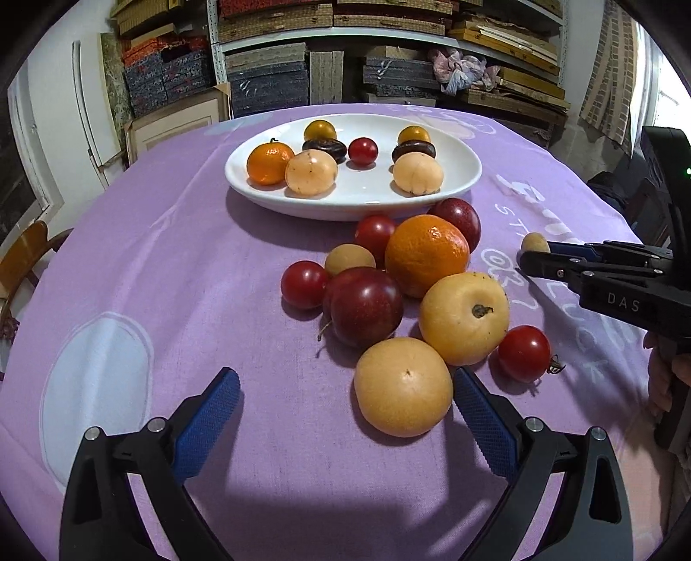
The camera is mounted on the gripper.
lens-to-spot at pixel 287,330 distance (centimeters): 15
the spot at pixel 186,265 camera depth (centimeters): 18
distance between the spot at pixel 287,330 and the spot at pixel 437,299 (centimeters): 8
distance camera to the spot at pixel 266,109 (centimeters): 106
